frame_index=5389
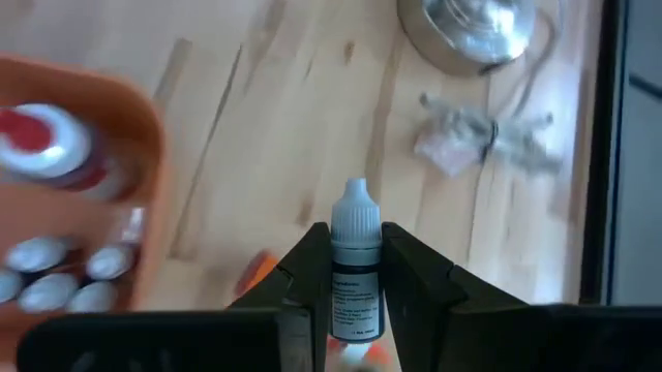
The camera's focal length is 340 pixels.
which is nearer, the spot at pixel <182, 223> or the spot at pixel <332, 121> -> The spot at pixel <182, 223>.
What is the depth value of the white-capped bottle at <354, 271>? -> 0.095 meters.
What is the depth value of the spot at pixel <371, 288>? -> 0.095 meters.
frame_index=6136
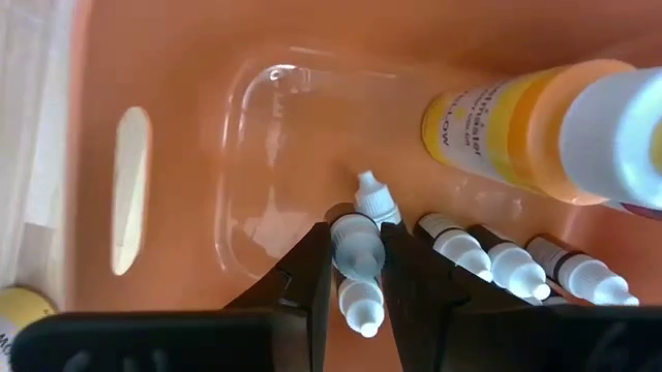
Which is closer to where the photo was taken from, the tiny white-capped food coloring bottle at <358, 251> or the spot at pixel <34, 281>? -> The tiny white-capped food coloring bottle at <358, 251>.
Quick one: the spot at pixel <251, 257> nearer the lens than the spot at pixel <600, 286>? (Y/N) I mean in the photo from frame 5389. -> Y.
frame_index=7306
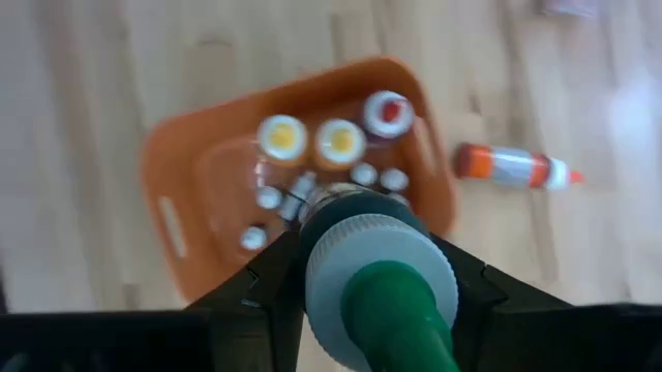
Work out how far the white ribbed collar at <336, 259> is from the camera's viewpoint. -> 0.066 meters.
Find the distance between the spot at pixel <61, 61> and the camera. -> 0.290 meters.
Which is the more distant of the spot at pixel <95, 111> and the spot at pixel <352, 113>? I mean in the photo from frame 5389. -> The spot at pixel <352, 113>.
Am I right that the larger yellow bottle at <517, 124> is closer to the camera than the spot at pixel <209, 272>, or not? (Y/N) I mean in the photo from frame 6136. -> Y.
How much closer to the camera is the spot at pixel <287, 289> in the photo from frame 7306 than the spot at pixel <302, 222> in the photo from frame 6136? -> 0.091 meters.
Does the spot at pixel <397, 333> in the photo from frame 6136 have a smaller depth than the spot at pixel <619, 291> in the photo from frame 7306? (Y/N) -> Y.
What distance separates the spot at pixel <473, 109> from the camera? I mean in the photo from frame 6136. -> 0.108 meters.
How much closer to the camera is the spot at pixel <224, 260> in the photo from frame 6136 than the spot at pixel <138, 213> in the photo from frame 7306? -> 0.139 meters.
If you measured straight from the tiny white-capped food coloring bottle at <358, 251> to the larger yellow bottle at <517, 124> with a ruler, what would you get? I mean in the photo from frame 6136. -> 0.053 meters.
